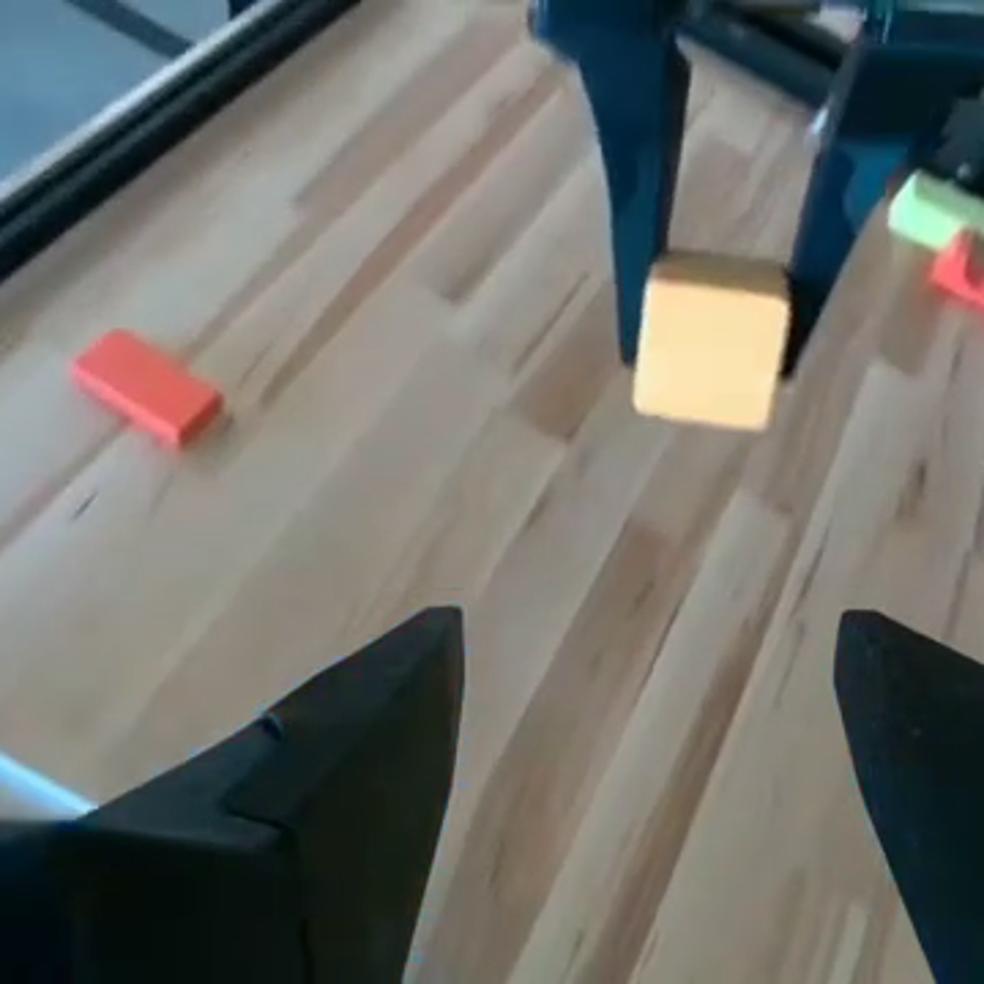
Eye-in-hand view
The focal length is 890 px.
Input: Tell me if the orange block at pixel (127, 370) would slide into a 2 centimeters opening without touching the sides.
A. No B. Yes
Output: A
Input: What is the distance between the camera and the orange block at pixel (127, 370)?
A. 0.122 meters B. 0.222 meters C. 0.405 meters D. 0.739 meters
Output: C
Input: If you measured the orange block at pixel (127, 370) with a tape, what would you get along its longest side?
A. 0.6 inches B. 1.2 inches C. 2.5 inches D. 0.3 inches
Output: C
